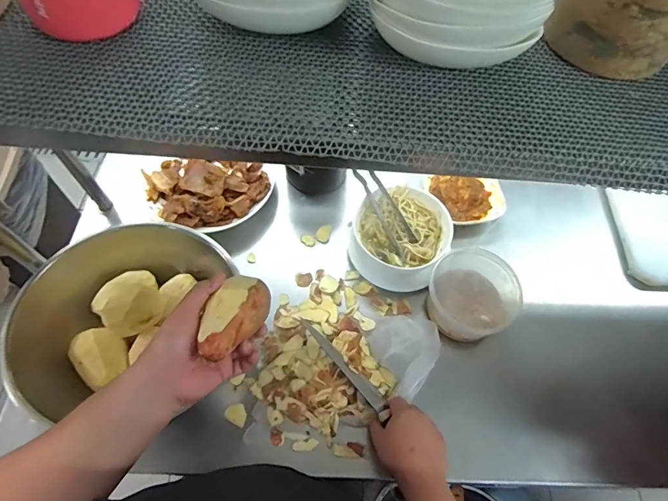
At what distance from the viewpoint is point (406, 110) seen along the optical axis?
0.355 m

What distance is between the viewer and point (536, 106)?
0.364 m

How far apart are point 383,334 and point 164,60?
47.8cm

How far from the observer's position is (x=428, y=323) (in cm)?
66.9

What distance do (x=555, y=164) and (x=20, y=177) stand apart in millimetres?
1603

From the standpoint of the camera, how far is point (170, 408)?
43.9 cm

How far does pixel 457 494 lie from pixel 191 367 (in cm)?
62.8

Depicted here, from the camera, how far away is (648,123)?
0.359 m

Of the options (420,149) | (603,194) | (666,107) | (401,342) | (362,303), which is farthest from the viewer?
(603,194)

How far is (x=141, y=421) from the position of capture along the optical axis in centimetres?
42.5

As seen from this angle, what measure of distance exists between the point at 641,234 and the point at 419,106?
68.7cm

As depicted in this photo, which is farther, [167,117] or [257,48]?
[257,48]

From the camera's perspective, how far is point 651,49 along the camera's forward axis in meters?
0.356

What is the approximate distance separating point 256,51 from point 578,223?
74.7cm

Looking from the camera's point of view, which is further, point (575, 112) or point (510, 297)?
point (510, 297)

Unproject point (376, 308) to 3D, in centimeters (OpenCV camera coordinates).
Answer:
(7.6, 10.2, 73.2)

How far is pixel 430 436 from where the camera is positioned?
0.550 metres

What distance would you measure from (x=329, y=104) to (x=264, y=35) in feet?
0.356

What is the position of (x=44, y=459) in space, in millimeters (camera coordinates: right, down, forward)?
(-259, 188, 390)

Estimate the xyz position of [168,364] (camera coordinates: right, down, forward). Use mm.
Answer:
(-169, 118, 441)

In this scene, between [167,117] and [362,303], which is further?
[362,303]

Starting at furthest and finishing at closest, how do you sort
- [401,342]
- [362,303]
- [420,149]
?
[362,303] → [401,342] → [420,149]

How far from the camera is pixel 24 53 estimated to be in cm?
38.4
